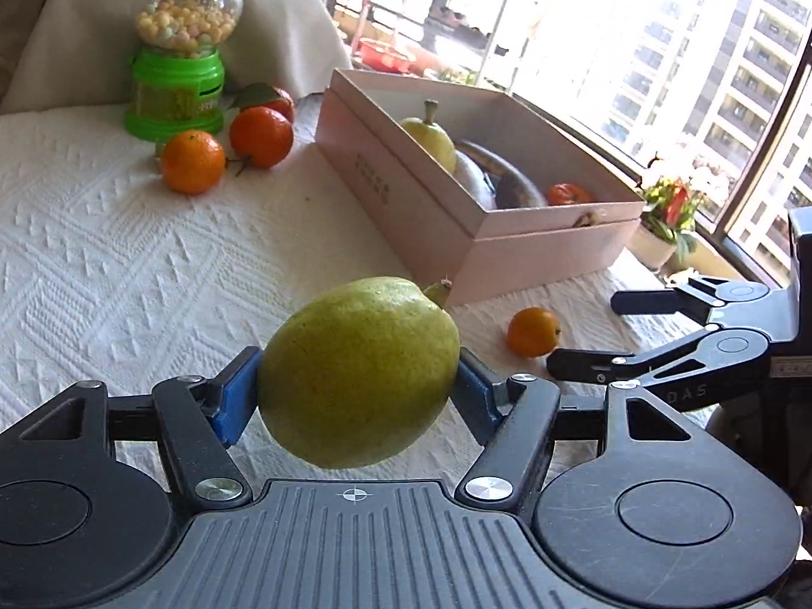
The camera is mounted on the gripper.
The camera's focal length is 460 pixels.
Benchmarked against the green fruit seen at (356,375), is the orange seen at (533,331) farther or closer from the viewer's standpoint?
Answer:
farther
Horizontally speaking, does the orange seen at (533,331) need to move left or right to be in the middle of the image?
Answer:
left
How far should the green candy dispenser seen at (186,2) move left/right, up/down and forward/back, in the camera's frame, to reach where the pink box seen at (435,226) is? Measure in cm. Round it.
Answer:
17 right, 17 down and 3 back
